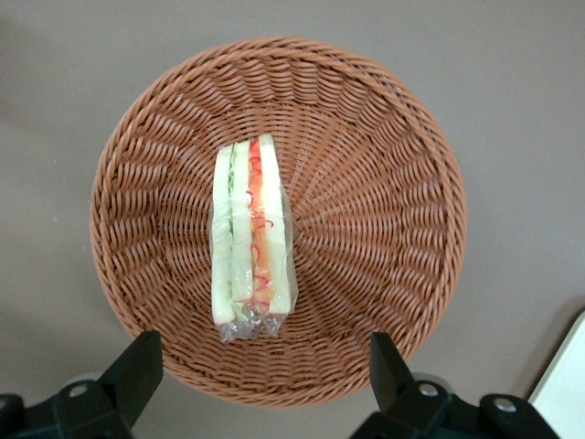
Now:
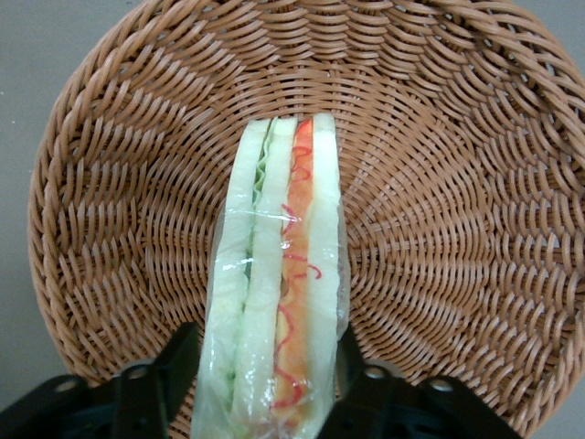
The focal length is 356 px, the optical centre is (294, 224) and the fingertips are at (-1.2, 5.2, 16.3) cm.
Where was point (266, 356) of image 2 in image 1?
[247, 269]
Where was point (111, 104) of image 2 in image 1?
[133, 153]
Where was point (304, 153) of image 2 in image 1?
[257, 160]
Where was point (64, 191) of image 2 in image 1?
[111, 212]
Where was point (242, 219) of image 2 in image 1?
[224, 203]
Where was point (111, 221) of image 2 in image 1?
[140, 231]
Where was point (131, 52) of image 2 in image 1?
[142, 120]
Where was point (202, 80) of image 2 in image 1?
[186, 128]
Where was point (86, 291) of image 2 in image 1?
[132, 279]
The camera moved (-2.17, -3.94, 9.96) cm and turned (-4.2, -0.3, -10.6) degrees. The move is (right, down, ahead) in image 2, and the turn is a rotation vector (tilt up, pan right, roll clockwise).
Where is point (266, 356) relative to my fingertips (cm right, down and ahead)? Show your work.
Same point in image 1: (247, 269)
Lens distortion: small
Without the rotation = (247, 269) rotated by (4.2, 0.3, 10.6) degrees = (244, 234)
Disparity in y = 234 - 356 = -122 px
Pixels from centre = 234 - 224 = 10 px
Depth = (focal length * move down - pixels from centre * move ahead) / disparity = (356 * (-3.94) - 10 * 9.96) / (-122) = (-1402.64 - 99.6) / (-122) = -1502.24 / (-122) = 12.3 cm
Right of the camera = (x - centre x) * depth / focal length = (266 - 294) * 12.3 / 356 = -1.0 cm
Down from the camera = (y - centre y) * depth / focal length = (356 - 224) * 12.3 / 356 = 4.6 cm
Offset = (right, down, depth) - fingertips = (-1.0, 4.6, 12.3) - (-1.2, 5.2, 16.3) = (0.2, -0.6, -4.0) cm
Between the fingers? maybe
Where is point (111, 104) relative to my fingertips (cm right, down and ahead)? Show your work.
Same point in image 1: (133, 153)
Lens distortion: small
Without the rotation = (133, 153) rotated by (4.2, 0.3, 10.6) degrees = (150, 97)
Disparity in x = 150 - 111 = 39 px
Pixels from centre = 150 - 294 = -144 px
Depth = (focal length * move right - pixels from centre * move ahead) / disparity = (356 * (-2.17) - (-144) * 9.96) / 39 = (-772.52 - (-1434.24)) / 39 = 661.72 / 39 = 17.0 cm
Right of the camera = (x - centre x) * depth / focal length = (111 - 294) * 17.0 / 356 = -8.7 cm
Down from the camera = (y - centre y) * depth / focal length = (104 - 224) * 17.0 / 356 = -5.7 cm
Offset = (right, down, depth) - fingertips = (-8.7, -5.7, 17.0) - (-1.2, 5.2, 16.3) = (-7.5, -10.9, 0.7) cm
Between the fingers? no
